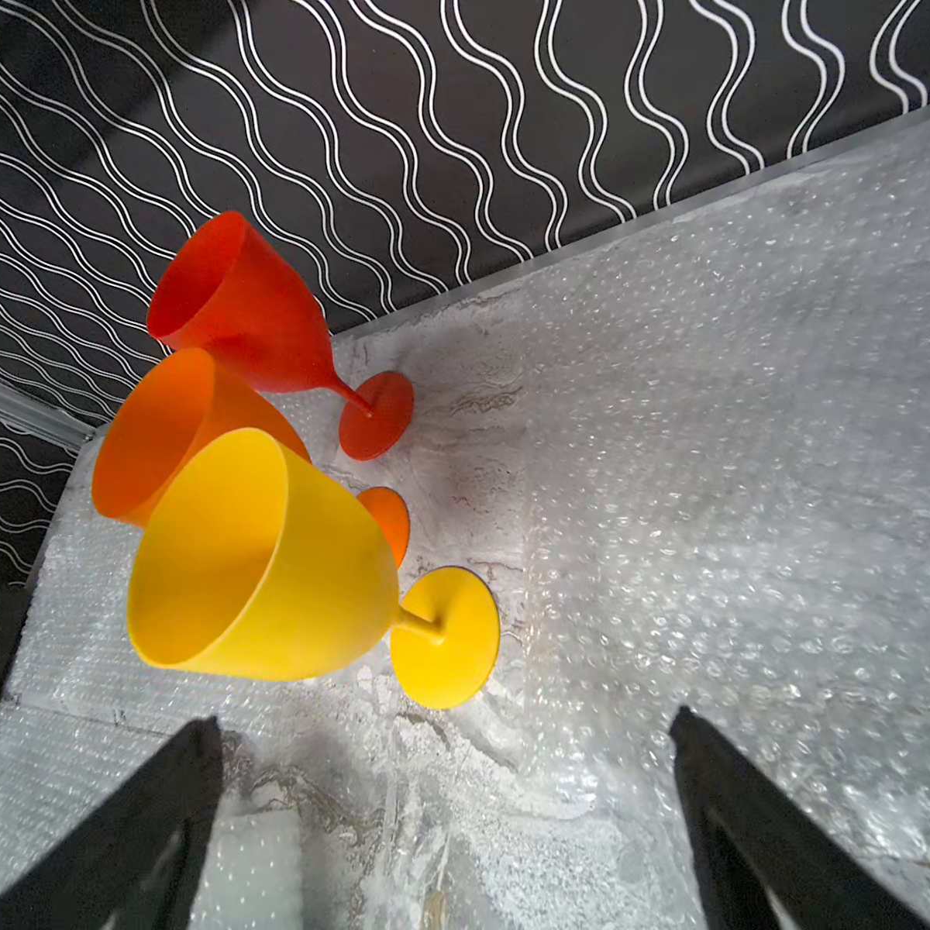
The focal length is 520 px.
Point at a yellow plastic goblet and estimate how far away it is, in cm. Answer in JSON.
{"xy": [233, 514], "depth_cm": 22.8}
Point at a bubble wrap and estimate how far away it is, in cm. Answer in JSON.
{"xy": [811, 453], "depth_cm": 24.7}
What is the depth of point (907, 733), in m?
0.19
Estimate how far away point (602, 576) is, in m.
0.28
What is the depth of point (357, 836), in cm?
28.7
